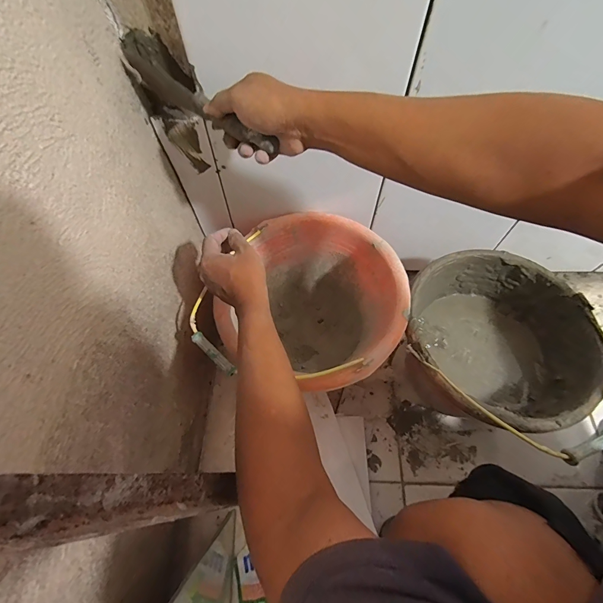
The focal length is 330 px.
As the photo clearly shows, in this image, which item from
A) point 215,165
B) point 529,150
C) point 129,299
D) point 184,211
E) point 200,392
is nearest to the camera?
point 529,150

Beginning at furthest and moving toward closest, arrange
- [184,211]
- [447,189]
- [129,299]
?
[184,211] > [129,299] > [447,189]

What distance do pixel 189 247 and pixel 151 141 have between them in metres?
0.17

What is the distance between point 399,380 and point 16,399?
22.30 inches

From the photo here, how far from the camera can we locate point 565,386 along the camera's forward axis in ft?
1.62

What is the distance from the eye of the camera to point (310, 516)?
9.42 inches

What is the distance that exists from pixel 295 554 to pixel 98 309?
0.943 ft

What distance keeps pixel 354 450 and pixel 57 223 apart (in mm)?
514

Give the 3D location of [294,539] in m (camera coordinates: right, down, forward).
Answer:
(-0.005, 0.161, 0.226)

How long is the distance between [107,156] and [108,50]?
111mm

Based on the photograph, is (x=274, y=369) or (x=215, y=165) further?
(x=215, y=165)

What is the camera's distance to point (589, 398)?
0.44 m

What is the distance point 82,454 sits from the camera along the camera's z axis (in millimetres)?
322

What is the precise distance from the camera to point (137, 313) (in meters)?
0.42

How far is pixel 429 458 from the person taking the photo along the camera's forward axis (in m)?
0.58

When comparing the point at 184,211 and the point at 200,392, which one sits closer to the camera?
the point at 184,211

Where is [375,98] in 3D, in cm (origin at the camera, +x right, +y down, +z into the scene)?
(6.0, -16.3, 26.9)

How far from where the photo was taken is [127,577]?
0.39 m

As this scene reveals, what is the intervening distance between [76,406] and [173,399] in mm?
203

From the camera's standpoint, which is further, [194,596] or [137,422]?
[194,596]

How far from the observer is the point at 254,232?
1.776 feet

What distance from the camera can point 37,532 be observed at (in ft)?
0.47

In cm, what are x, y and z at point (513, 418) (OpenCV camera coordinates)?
(27.4, 15.0, 43.0)
